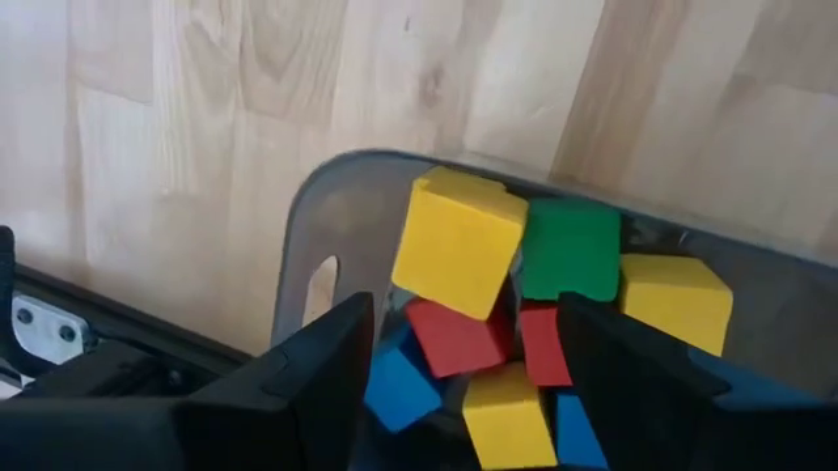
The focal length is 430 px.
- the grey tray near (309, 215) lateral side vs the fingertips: left
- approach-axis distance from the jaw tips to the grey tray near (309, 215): 3.7 inches
